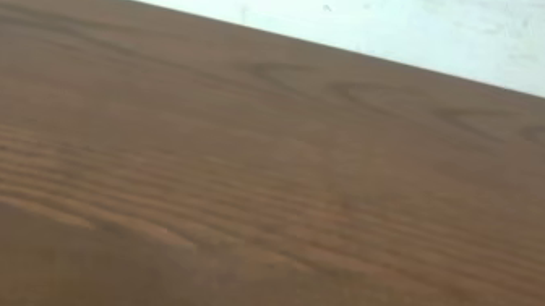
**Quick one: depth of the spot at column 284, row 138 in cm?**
~43.9 cm

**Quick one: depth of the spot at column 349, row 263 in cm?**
~33.6 cm

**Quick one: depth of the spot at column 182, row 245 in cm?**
~32.2 cm

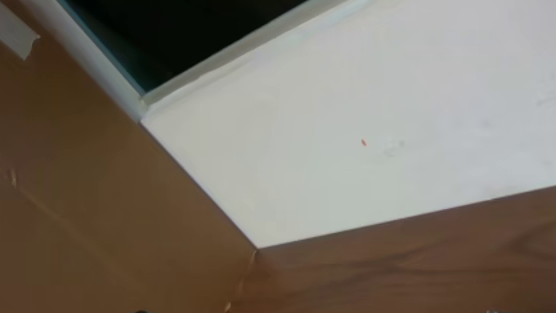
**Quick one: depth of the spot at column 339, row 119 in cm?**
~64.6 cm

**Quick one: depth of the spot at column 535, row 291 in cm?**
~48.2 cm

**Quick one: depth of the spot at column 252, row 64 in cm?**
~64.3 cm

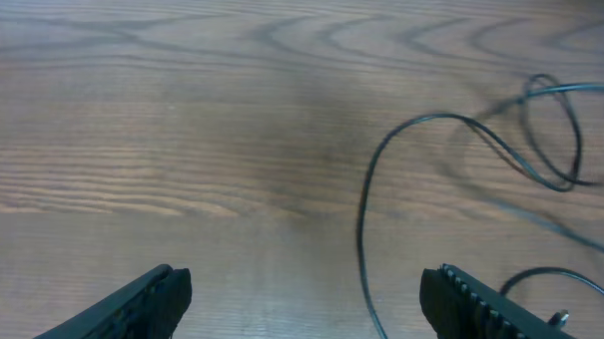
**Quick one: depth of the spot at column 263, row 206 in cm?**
~35.6 cm

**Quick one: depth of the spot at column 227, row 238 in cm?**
~34.4 cm

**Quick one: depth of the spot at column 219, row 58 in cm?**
~43.2 cm

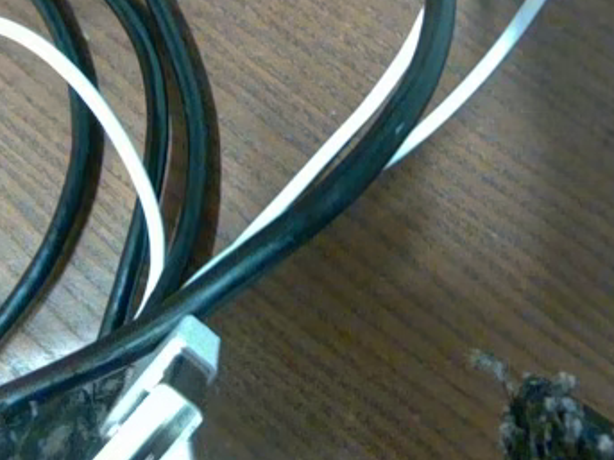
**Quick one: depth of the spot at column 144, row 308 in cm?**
~12.1 cm

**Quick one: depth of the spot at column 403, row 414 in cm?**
~11.8 cm

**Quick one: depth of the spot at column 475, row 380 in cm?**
~11.8 cm

